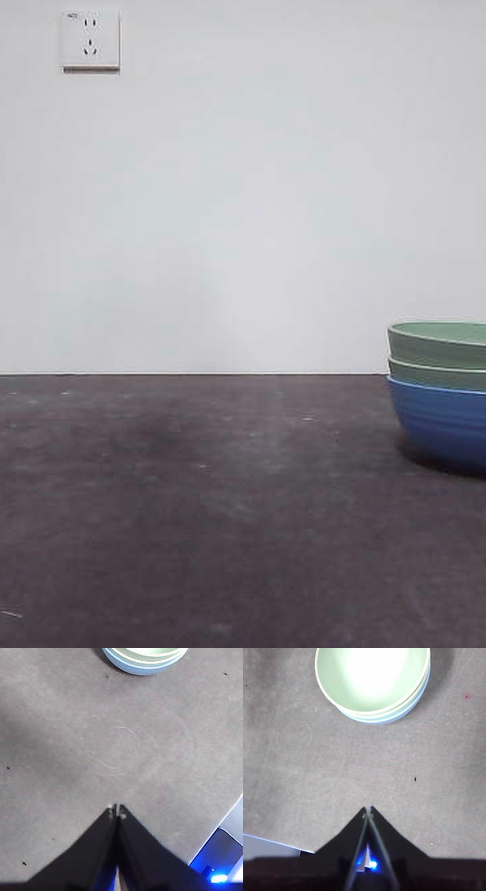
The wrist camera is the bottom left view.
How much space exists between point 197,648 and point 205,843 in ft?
0.98

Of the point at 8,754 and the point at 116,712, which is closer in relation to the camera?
the point at 8,754

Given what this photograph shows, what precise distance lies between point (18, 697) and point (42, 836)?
7.79 inches

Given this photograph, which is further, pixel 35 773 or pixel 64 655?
pixel 64 655

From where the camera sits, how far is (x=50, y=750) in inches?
18.36

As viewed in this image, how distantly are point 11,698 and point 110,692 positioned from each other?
0.14 metres

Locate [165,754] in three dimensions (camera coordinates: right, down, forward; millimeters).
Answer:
(62, -21, 484)

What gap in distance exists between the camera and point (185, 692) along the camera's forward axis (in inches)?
20.26

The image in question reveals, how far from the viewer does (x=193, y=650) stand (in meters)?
0.54

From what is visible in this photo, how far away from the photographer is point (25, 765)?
0.46m

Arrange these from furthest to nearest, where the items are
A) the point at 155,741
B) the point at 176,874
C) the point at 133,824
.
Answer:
the point at 155,741
the point at 133,824
the point at 176,874

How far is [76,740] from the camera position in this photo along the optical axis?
47.4 cm

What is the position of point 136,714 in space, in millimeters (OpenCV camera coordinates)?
(21, -80, 495)

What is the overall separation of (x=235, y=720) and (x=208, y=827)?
0.17 m

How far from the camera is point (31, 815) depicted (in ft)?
1.45

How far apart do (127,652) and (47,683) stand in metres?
0.13

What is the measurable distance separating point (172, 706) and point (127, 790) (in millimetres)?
145

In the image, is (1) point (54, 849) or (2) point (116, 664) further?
(2) point (116, 664)

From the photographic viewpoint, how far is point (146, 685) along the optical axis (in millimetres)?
510

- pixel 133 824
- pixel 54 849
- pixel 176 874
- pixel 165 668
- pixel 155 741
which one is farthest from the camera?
pixel 165 668

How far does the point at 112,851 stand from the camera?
116 mm

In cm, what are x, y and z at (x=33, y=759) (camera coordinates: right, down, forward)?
(-11.9, -1.4, 46.0)

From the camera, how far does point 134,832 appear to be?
0.11 meters
